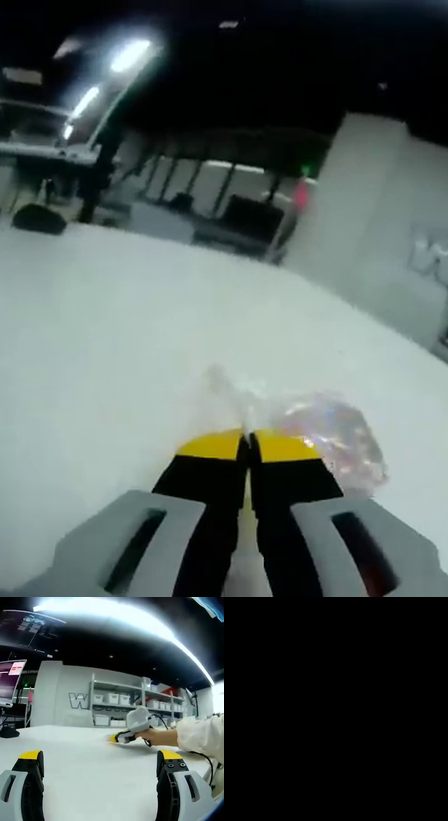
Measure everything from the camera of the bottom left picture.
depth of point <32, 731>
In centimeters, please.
Point <32, 731> sits about 43.8 centimeters away.
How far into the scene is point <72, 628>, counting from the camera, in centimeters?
I'd estimate 172.1 centimeters.
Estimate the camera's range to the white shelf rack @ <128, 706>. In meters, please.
2.660 meters.
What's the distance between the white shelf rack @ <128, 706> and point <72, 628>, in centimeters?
The distance is about 257.4 centimeters.
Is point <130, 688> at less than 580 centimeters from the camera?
Yes
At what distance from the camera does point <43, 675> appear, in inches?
Around 92.0 inches.
